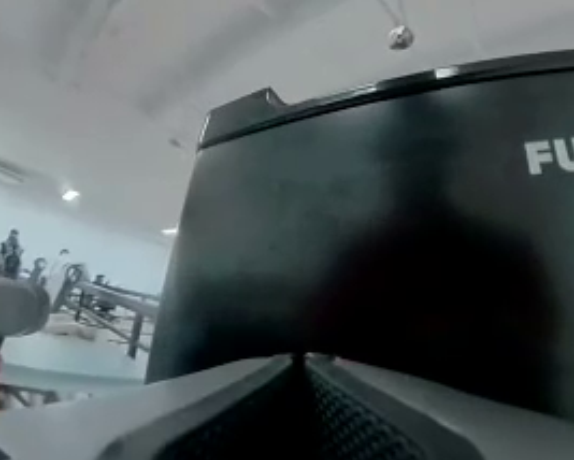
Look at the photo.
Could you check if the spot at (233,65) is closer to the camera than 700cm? Yes.
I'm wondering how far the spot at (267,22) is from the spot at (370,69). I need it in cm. 127.0cm.
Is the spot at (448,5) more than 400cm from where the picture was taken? No.
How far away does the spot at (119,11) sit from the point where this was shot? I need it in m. 2.450m.
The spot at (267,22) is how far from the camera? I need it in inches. 108.0in.
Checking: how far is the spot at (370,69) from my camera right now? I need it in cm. 325.4cm.
